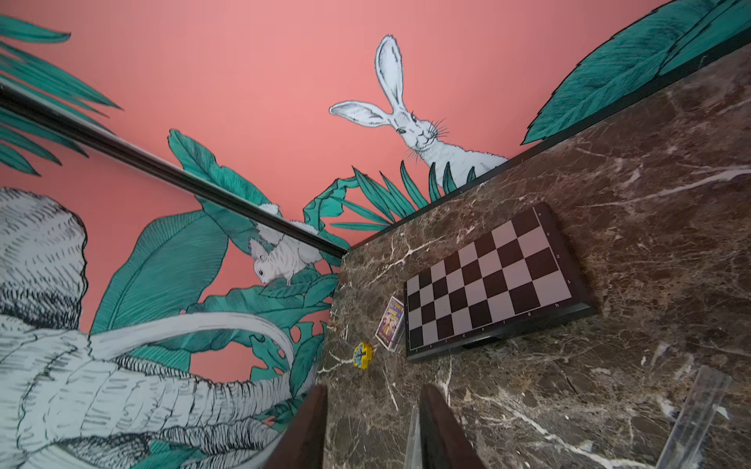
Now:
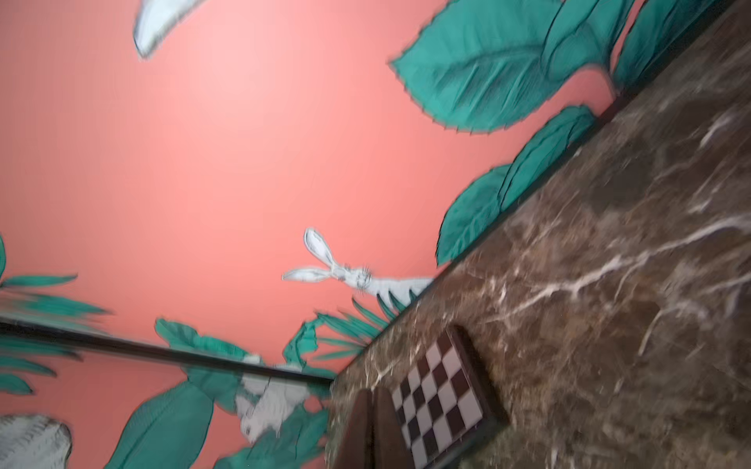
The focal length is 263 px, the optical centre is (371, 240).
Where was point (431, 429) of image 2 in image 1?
[484, 301]
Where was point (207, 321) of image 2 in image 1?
[225, 151]
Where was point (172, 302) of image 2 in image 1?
[190, 110]
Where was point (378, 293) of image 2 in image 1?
[434, 162]
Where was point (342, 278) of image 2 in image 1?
[401, 129]
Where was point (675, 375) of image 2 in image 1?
out of view
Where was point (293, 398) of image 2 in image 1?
[306, 256]
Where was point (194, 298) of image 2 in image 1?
[218, 111]
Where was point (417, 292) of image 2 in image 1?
[479, 172]
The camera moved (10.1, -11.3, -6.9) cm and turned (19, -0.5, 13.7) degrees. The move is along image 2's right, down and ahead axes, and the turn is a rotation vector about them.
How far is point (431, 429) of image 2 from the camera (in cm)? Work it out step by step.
Match in image 1: (484, 301)
Lens distortion: small, but non-square pixels can throw off triangulation
Estimated depth ≈ 40.3 cm
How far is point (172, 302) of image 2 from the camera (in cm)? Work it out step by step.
Match in image 1: (190, 110)
Lens distortion: small, but non-square pixels can throw off triangulation
Estimated depth ≈ 66.5 cm
